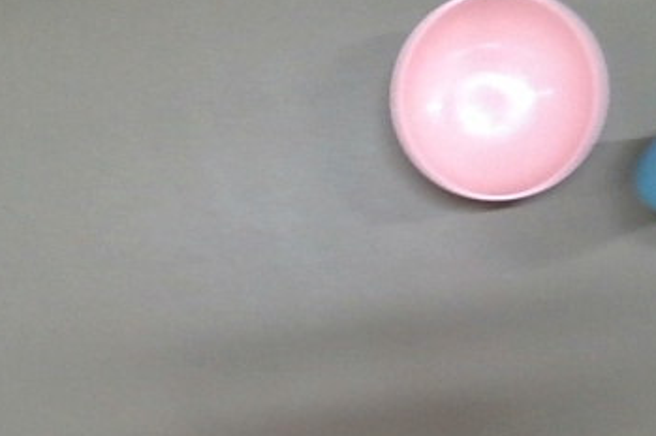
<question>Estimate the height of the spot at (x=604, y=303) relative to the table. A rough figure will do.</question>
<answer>0 centimeters</answer>
